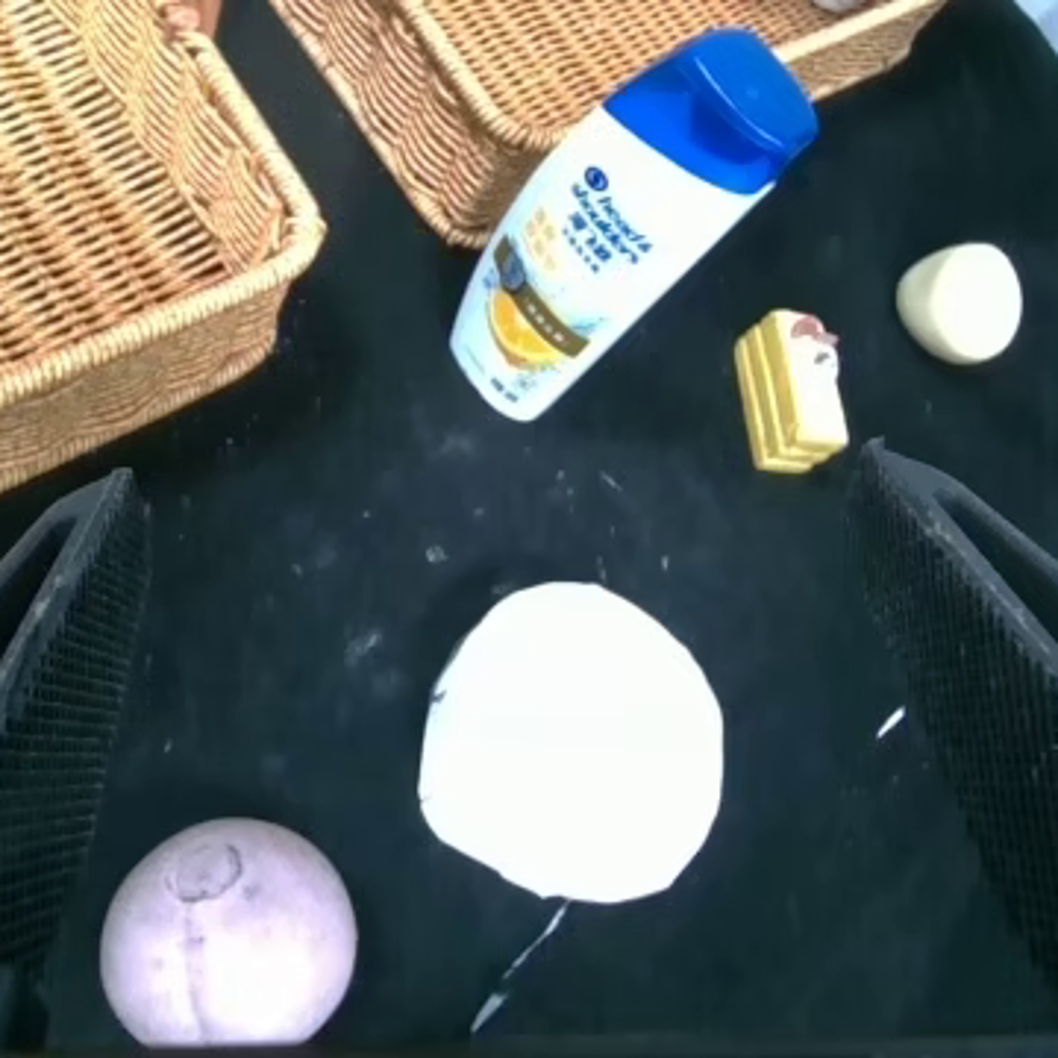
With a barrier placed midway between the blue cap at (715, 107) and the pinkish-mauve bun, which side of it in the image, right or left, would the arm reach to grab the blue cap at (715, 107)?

right

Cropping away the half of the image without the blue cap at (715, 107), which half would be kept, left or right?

right

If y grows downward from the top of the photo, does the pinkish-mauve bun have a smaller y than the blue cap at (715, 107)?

no

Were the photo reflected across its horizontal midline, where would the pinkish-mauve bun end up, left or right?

left

